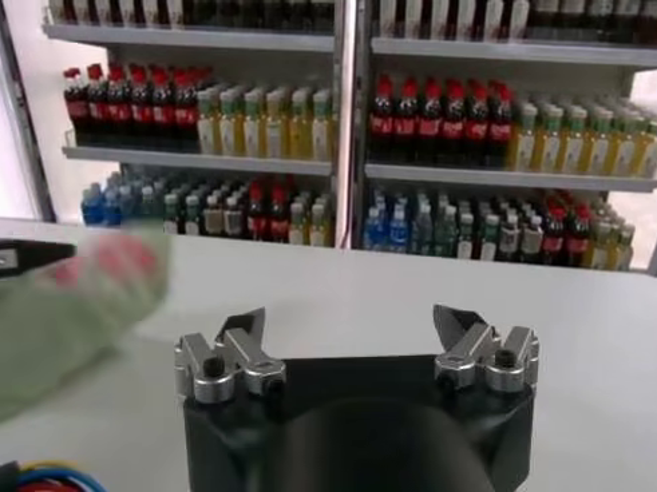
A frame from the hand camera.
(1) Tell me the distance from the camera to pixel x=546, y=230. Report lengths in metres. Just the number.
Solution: 1.3
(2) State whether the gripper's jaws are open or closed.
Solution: Open
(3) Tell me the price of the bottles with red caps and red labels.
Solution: I can't tell their price from this photo.
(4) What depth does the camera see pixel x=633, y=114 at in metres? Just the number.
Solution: 1.2
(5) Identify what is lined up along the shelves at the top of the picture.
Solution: They are rows of drink bottles.
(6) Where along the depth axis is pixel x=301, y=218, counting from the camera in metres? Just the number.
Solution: 1.5
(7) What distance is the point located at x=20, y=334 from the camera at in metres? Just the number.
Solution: 0.4
